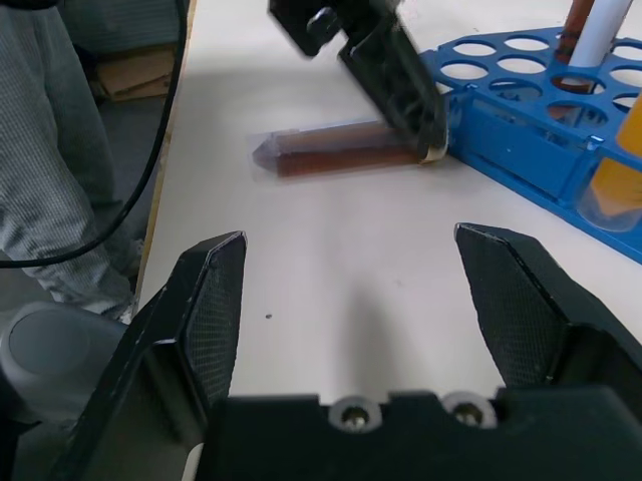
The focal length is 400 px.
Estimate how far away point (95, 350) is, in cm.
34.3
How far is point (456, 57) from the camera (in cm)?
24.0
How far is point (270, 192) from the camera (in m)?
0.220
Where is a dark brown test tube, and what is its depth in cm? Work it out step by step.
Position in the image: (331, 150)
Opposite edges: (331, 127), (336, 173)
Apparent size = √((336 - 331)² + (173 - 127)²) = 46 px
Physical size ≈ 2.5 cm
Distance from the camera = focal length · physical size / apparent size = 400 · 2.5 / 46 = 21.7 cm
